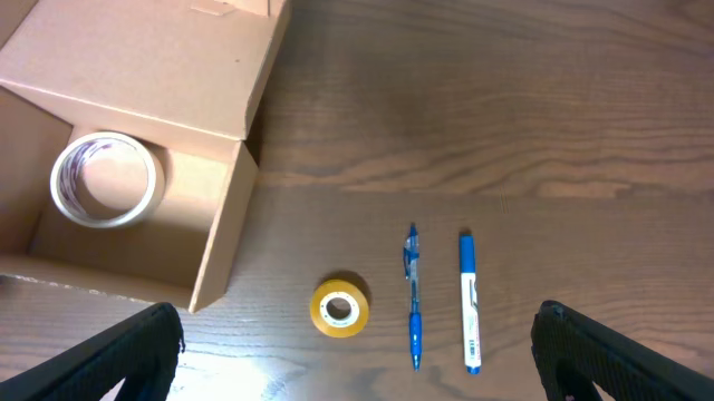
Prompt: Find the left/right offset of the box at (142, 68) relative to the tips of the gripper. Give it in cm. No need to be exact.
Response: That's 17 cm to the left.

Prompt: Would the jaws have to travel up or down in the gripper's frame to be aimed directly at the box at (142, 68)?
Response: Move up.

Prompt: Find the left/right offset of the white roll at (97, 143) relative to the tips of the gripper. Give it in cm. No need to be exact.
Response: That's 25 cm to the left.

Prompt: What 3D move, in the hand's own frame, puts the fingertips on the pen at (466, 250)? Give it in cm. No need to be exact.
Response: Shift 12 cm to the right, 13 cm down and 25 cm forward.

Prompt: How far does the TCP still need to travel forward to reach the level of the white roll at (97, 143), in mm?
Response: Looks like 258 mm.

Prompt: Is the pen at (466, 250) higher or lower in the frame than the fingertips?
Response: In the frame, the pen at (466, 250) appears higher than the fingertips.

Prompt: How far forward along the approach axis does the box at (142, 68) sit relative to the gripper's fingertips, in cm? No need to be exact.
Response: Estimated 23 cm.

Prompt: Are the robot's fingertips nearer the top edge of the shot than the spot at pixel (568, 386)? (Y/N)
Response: Y.

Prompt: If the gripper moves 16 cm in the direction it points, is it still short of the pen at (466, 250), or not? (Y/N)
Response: Y

